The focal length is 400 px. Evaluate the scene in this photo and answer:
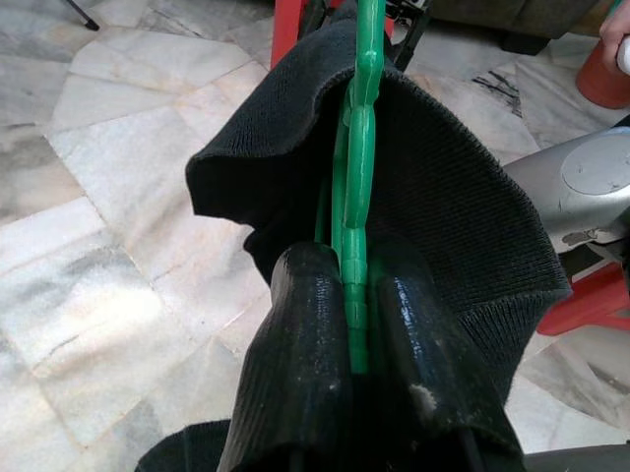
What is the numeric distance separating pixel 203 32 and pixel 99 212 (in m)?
0.730

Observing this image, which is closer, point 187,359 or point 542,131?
point 187,359

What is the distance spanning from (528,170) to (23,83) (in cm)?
136.2

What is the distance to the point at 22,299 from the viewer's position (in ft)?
2.823

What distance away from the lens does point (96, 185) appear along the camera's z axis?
1.010 meters

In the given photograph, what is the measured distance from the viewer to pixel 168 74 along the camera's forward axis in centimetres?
121.7

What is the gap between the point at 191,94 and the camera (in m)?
1.193

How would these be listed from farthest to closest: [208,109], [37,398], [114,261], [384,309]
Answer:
1. [208,109]
2. [114,261]
3. [37,398]
4. [384,309]

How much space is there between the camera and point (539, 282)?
95 millimetres

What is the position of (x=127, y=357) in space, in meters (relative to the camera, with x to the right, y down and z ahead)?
(-0.406, 0.255, 0.829)

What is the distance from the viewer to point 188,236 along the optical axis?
976 millimetres

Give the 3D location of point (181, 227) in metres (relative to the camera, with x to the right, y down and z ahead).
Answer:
(-0.346, -0.021, 0.985)

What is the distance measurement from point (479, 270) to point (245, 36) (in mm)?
1448

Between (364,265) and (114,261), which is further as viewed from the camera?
(114,261)

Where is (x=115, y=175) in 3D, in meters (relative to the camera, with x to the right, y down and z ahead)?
(-0.535, -0.158, 1.030)

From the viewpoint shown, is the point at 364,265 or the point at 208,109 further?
the point at 208,109

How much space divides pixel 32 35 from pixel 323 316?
1.584 m

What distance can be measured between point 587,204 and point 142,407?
2.734ft

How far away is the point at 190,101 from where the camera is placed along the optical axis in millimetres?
1180

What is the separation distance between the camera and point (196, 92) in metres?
1.199

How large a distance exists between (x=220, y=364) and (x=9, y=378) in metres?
0.415

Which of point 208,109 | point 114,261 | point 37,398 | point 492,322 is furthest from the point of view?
point 208,109

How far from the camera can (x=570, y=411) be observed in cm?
90.2
